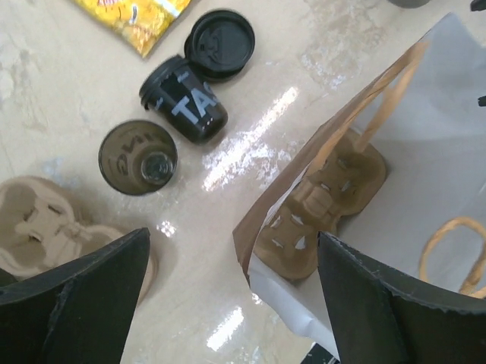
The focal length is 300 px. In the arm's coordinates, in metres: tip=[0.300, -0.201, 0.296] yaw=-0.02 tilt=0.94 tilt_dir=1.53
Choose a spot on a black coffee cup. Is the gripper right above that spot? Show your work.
Black coffee cup: pixel (186, 106)
Spot straight below the gripper: (234, 220)
Gap right in the picture ≈ -0.060 m
Gap up in the picture ≈ 0.142 m
Picture right, in the arm's axes = (cos(yaw), sin(yaw)) = (cos(-0.02), sin(-0.02)) = (1.000, -0.020)
Picture up, in the arm's axes = (-sin(yaw), cos(yaw)) = (0.020, 1.000)
Move = gap right · picture right + gap up · picture up = -0.060 · (1.000, -0.020) + 0.142 · (0.020, 1.000) = (-0.057, 0.143) m
Target = tip + move = (0.300, -0.201) + (-0.057, 0.143) = (0.243, -0.058) m
Length of the move = √((-0.057)² + 0.143²) = 0.154 m
Lined up (within 0.02 m)? 0.154 ≥ 0.02, so no
